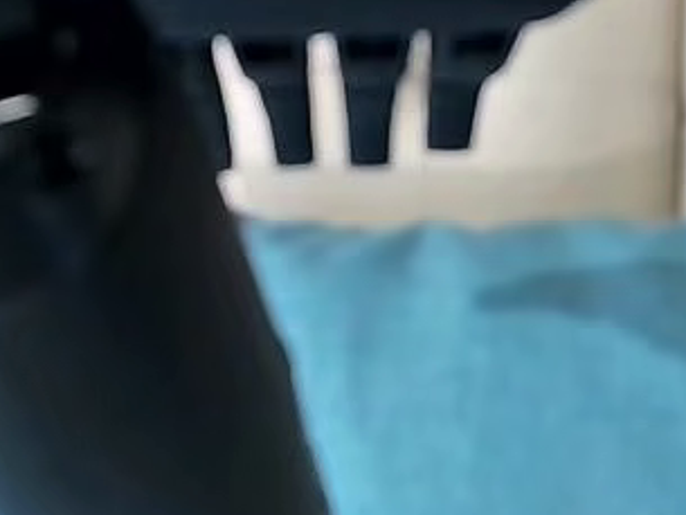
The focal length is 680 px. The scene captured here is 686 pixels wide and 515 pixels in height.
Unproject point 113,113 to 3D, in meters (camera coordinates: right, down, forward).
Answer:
(-0.020, -0.013, 0.060)

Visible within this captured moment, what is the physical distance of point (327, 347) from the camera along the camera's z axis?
12.29 inches

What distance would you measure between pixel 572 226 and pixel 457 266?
5.3cm

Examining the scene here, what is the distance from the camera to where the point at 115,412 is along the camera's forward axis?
0.220 feet

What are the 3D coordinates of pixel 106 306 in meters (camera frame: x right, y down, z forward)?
(-0.021, 0.004, 0.062)

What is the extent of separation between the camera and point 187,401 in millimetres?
71

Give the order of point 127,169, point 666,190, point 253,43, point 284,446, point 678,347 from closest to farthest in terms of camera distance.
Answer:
point 127,169, point 284,446, point 253,43, point 678,347, point 666,190

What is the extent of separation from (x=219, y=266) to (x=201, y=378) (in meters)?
0.01

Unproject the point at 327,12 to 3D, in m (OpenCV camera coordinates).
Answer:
(-0.002, -0.025, 0.066)

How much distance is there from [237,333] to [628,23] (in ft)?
1.30

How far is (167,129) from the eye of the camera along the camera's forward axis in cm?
6.4

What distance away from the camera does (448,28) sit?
0.07 m

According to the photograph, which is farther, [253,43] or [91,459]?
[253,43]

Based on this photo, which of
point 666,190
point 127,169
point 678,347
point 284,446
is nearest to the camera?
point 127,169

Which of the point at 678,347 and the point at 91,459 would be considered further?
the point at 678,347

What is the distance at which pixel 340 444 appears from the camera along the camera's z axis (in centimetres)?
30.0

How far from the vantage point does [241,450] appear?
0.254 feet

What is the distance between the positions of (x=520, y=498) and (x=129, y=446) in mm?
218

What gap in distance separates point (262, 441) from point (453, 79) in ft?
0.25

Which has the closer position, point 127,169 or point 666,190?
point 127,169

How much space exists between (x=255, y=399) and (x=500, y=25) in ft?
0.16

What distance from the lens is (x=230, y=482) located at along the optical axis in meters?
0.08

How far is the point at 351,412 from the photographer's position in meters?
0.30
